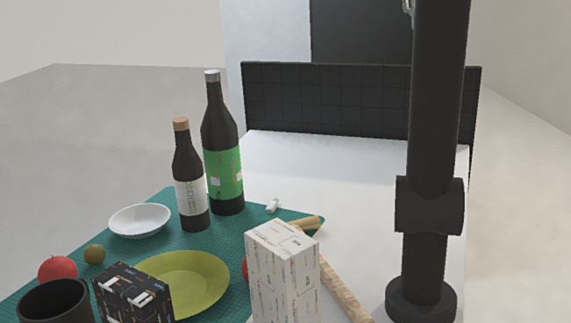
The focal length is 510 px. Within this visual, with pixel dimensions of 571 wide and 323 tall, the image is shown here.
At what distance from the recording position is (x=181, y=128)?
94.3 centimetres

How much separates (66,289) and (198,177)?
326mm

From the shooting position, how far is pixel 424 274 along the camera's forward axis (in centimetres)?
72.0

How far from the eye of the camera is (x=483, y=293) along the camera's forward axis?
6.860 ft

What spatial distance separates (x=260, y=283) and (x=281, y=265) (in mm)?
82

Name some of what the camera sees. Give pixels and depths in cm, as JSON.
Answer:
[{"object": "bowl", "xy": [139, 220], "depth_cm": 106.7}, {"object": "bottle", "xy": [189, 180], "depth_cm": 97.2}]

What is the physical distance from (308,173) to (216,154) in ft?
0.99

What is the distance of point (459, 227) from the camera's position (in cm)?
67.2

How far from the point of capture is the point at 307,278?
0.69 m

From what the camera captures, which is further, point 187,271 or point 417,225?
point 187,271

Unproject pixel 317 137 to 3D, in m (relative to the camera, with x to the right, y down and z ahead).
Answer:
(0.089, -0.068, 1.448)

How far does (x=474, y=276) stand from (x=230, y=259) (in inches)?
62.45

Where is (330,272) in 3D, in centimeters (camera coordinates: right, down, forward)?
(7.4, 18.3, 84.1)

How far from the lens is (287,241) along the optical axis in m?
0.69

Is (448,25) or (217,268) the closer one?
(448,25)

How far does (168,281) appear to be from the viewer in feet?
2.87

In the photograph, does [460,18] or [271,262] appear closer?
[460,18]

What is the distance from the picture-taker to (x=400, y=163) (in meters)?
1.26
